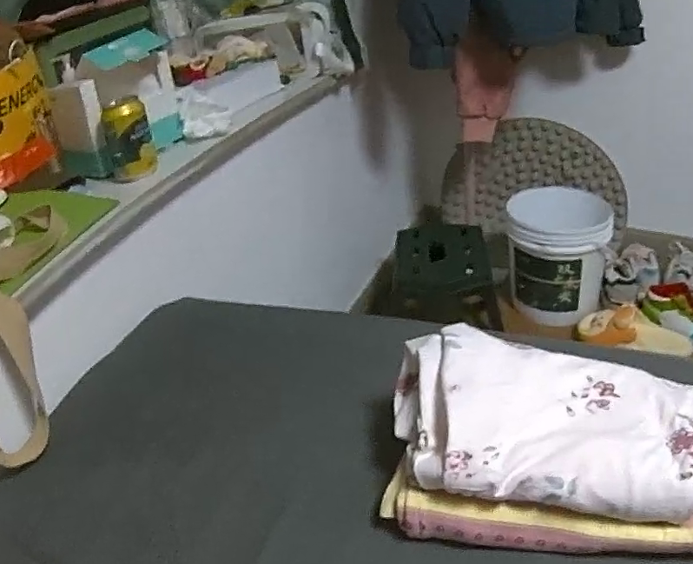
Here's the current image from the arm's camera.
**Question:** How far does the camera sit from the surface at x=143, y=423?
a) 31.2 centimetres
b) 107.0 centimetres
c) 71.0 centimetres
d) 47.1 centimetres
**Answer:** c

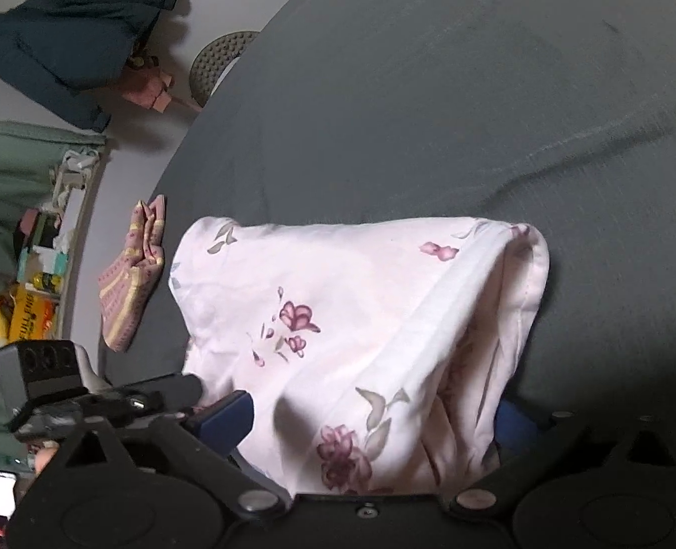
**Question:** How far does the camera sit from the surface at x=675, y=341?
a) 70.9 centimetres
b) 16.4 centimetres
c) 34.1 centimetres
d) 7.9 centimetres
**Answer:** d

